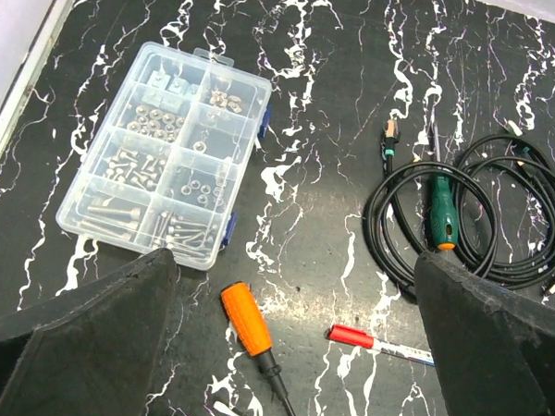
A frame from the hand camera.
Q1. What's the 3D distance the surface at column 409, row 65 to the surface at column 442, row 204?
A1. 19.8cm.

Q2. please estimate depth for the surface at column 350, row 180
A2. 43.0cm.

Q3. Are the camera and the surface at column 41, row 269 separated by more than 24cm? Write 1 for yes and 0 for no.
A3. 1

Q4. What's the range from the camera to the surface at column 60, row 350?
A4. 8.1cm.

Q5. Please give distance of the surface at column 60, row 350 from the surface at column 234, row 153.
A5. 31.6cm.

